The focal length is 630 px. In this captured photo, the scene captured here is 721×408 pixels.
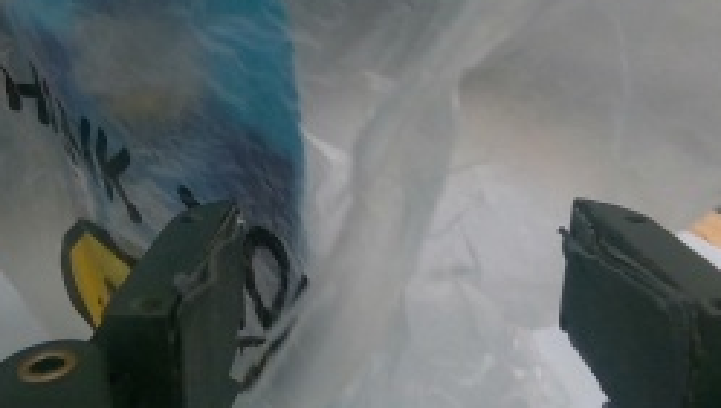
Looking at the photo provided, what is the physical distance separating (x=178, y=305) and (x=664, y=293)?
2.32 inches

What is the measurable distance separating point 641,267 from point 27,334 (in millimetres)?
382

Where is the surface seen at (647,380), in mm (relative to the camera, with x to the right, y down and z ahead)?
(37, 23, 81)

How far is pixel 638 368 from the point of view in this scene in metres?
0.083

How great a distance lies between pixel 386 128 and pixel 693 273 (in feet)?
0.204

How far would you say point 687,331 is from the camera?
0.237 ft

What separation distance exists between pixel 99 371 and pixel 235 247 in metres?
0.033

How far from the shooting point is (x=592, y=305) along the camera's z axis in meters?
0.095

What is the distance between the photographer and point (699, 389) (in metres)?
0.072

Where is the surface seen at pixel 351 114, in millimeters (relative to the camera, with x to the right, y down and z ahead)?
(-2, -18, 130)

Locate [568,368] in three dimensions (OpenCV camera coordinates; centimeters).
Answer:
(11.4, 9.0, 34.4)

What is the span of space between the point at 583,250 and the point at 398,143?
0.044 m

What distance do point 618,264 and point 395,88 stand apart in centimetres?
5.7

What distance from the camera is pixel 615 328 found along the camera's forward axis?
0.088 m

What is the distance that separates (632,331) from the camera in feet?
0.275

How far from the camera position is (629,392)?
0.085 m

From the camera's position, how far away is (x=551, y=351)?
1.155 ft

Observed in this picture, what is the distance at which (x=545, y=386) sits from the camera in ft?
1.076
